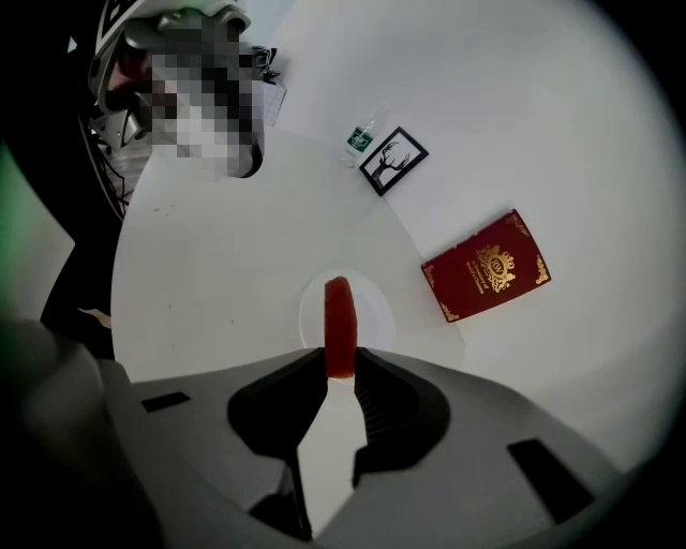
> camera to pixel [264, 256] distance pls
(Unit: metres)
It's 0.180 metres away.
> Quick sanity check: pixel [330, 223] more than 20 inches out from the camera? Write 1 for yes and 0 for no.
0
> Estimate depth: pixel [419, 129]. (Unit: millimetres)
Somewhere near 377 millimetres.
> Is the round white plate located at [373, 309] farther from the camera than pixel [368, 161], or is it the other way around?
Probably pixel [368, 161].
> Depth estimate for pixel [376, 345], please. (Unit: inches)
That's 8.3 inches.
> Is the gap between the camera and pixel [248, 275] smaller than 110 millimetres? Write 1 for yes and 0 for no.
0
